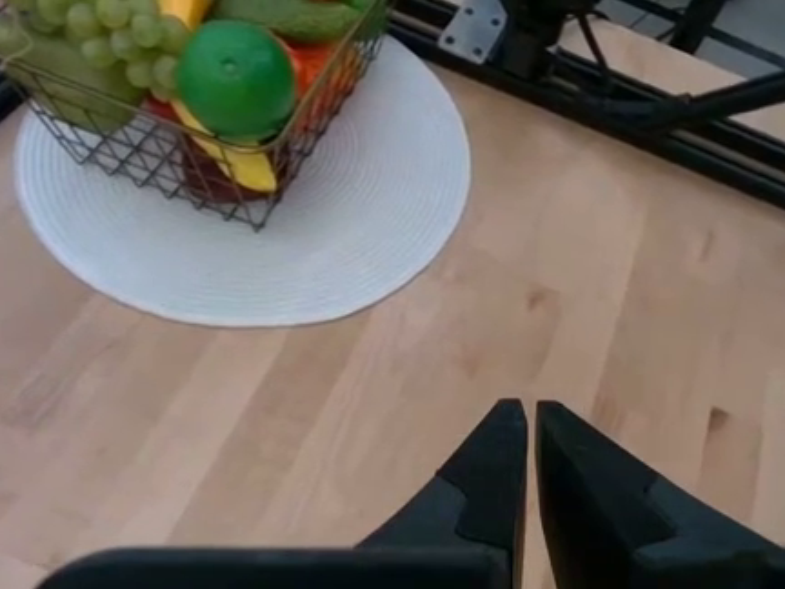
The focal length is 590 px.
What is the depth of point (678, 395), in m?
0.477
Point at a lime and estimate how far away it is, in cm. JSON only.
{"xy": [237, 75], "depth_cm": 33.1}
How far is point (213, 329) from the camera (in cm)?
43.2
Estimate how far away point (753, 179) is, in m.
0.590
